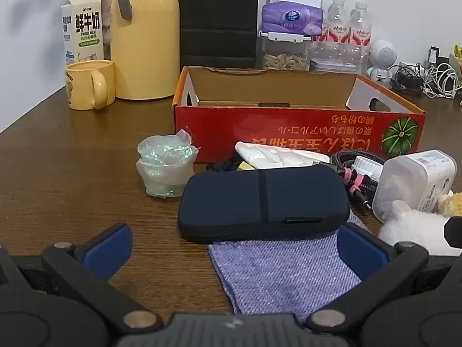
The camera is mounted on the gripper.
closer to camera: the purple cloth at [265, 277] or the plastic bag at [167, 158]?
purple cloth

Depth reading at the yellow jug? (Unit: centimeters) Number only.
53.2

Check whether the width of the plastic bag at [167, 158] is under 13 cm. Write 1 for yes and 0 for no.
1

